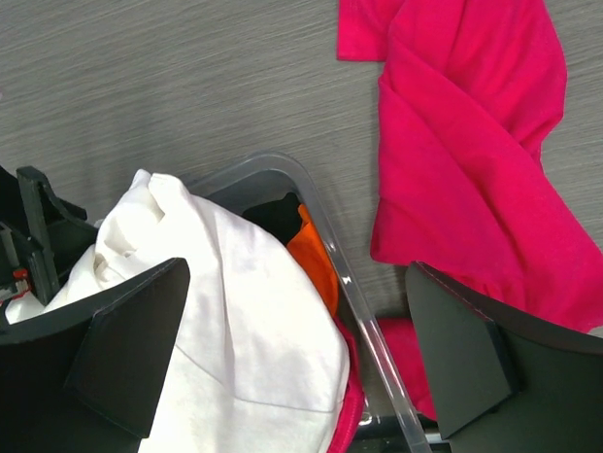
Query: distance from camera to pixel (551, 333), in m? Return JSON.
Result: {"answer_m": 0.078}
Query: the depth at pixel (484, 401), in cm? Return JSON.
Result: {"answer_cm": 8.7}
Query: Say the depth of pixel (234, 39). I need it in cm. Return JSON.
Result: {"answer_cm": 41.3}
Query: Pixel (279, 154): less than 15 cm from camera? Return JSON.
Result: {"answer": false}
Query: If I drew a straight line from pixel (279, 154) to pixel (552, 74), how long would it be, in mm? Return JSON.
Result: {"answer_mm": 245}
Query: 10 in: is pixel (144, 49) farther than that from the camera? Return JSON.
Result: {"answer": true}
